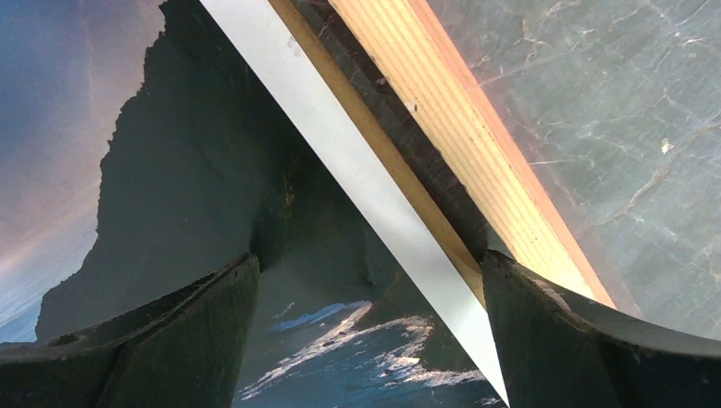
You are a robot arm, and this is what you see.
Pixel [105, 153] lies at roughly 5.2 inches from the camera.
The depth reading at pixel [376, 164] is 5.1 inches.
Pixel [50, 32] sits 4.6 inches from the camera.
